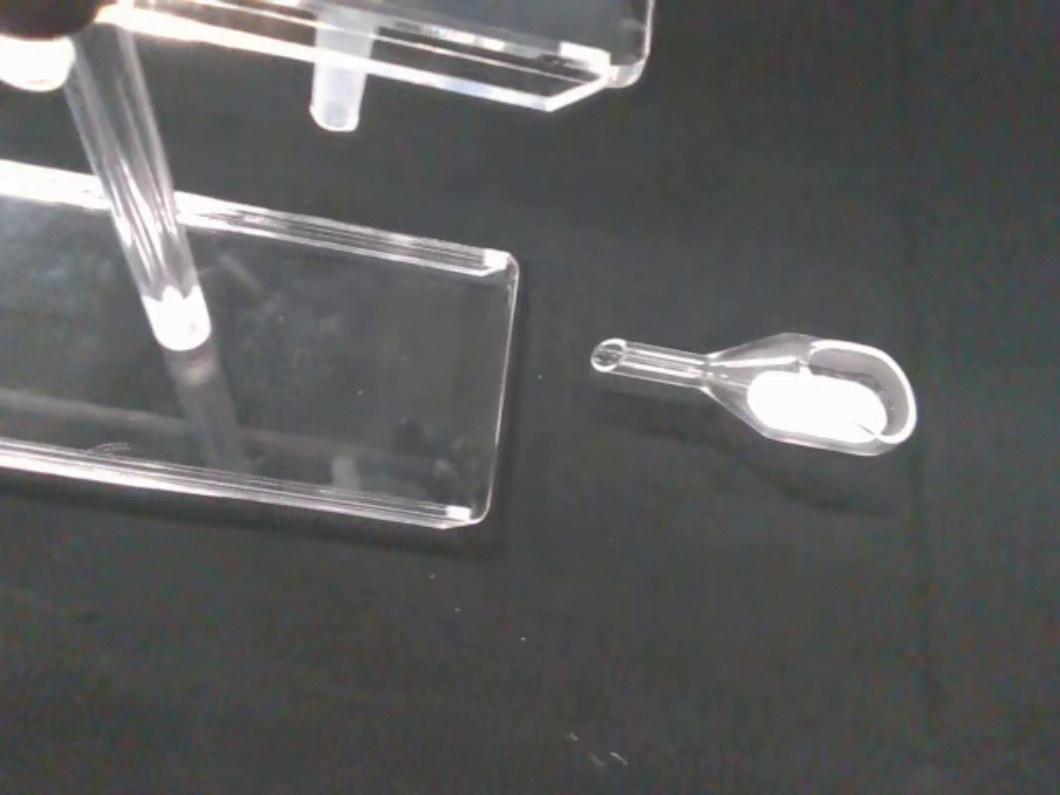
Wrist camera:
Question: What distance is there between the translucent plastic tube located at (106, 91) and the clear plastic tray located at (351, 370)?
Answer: approximately 5.1 inches

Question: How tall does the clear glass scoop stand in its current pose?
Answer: approximately 1.0 inches

